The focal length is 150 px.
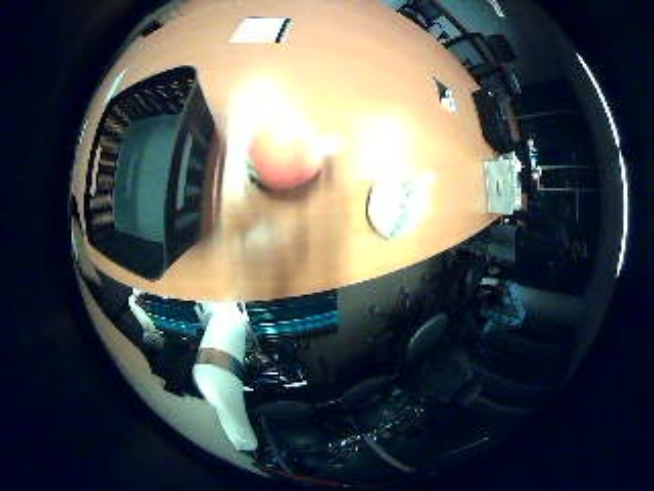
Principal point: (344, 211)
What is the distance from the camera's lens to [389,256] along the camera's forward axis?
0.408 meters

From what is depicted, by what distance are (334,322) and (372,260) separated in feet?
0.725

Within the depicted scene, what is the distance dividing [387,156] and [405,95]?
0.847ft

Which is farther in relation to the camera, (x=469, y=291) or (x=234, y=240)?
(x=469, y=291)

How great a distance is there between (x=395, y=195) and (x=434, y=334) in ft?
5.000

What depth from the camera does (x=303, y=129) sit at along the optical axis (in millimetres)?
222

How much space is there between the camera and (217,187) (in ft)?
0.765

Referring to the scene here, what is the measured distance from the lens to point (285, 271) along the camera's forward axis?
0.967ft

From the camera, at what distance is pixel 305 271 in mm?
313

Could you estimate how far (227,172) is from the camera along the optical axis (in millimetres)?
240

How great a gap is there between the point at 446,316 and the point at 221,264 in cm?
166.2

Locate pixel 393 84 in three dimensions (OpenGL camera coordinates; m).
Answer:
(0.156, 0.399, -0.389)

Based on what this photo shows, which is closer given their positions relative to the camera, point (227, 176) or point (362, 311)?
point (227, 176)

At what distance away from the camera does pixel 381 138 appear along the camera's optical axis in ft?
1.228

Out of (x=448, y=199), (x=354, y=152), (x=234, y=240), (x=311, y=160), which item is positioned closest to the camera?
(x=311, y=160)

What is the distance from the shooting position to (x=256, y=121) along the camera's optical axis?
0.253 metres

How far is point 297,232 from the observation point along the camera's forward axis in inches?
11.93

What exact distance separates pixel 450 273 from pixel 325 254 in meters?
2.174

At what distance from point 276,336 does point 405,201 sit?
0.468 metres

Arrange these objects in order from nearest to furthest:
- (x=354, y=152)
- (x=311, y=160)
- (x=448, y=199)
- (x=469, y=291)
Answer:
(x=311, y=160) → (x=354, y=152) → (x=448, y=199) → (x=469, y=291)

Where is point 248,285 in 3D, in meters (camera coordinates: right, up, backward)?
(-0.202, -0.160, -0.263)

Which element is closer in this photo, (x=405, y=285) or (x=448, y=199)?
(x=448, y=199)

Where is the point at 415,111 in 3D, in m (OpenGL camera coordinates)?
(0.241, 0.330, -0.431)
